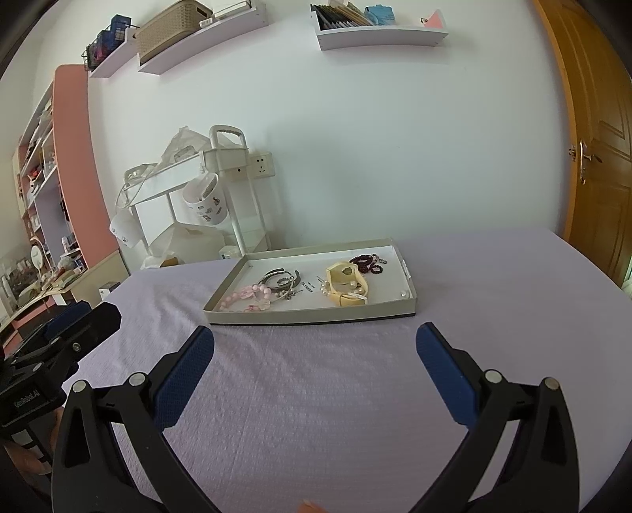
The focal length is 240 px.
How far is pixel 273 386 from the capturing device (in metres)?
0.23

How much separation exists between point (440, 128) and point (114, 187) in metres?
1.47

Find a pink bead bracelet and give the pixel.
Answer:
[247,296]

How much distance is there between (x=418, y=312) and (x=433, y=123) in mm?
680

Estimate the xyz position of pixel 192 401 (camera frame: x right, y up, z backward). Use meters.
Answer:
(-0.137, -0.163, -0.210)

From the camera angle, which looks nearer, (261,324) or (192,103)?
(261,324)

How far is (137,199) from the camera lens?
570 mm

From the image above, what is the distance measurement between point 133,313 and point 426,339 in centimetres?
52.8

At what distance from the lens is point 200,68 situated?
0.63 m

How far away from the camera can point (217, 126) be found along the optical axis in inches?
20.67

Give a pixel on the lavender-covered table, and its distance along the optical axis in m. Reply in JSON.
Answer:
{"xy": [316, 394], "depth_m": 0.211}

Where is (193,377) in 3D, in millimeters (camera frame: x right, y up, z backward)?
(-49, -49, -80)

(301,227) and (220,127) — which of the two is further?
(301,227)

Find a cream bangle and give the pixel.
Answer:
[348, 290]

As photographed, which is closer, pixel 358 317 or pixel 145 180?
pixel 358 317

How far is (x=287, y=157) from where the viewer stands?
0.77 metres

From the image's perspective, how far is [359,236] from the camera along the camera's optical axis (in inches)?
33.99

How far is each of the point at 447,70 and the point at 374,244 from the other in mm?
704

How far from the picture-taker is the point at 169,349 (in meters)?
0.29

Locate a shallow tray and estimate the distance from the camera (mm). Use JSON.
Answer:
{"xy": [311, 313], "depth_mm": 297}

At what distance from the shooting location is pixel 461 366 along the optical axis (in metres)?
0.07
